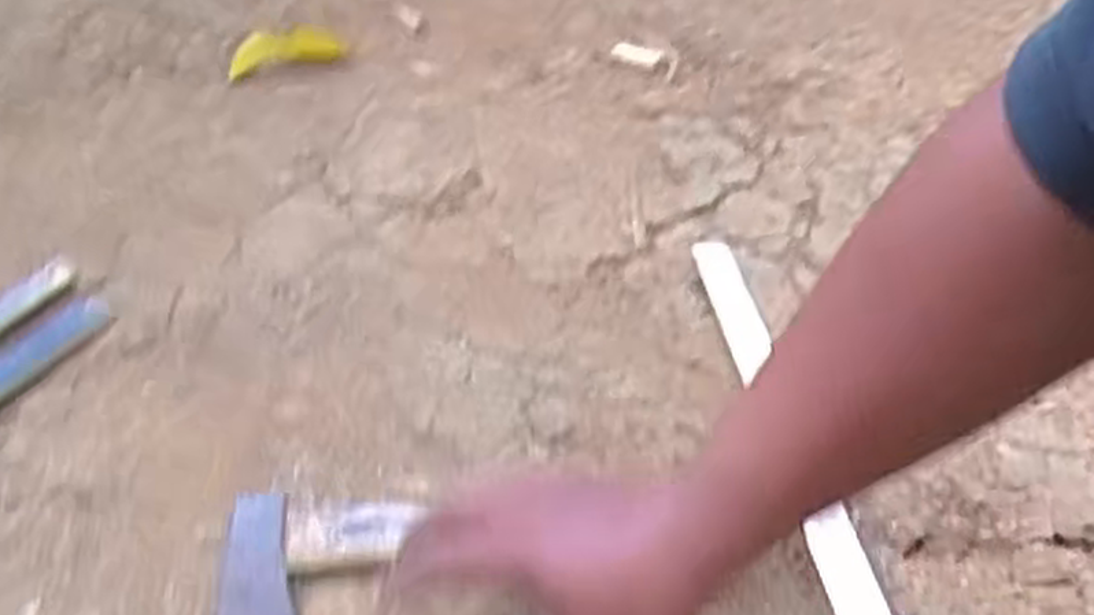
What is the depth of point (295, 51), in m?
0.982
